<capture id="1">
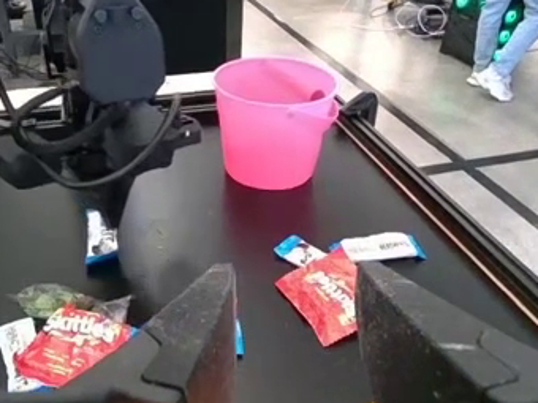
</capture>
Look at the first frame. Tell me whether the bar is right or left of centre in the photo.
Left.
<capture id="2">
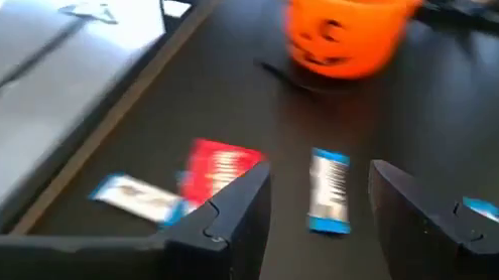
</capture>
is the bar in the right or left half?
Right.
